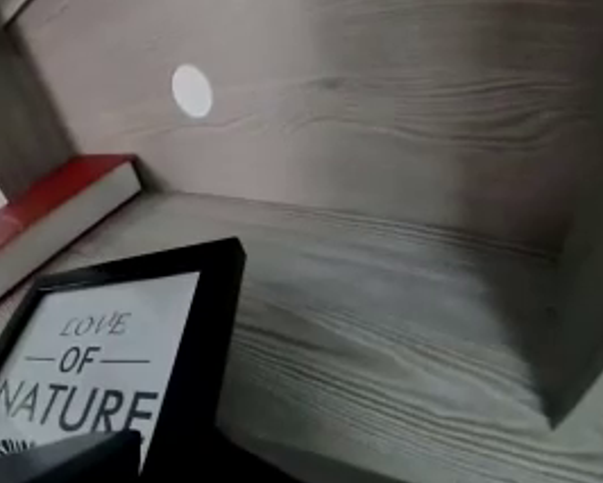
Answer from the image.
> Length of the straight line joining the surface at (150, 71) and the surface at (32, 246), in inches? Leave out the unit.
9.0
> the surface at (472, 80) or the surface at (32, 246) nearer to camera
surface at (472, 80)
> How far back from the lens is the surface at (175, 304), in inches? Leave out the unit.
5.2
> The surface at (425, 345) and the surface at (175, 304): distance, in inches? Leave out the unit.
5.4
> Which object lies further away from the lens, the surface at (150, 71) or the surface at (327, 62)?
surface at (150, 71)
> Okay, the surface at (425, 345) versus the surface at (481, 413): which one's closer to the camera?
surface at (481, 413)
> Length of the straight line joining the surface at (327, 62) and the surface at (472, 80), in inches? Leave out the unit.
3.7
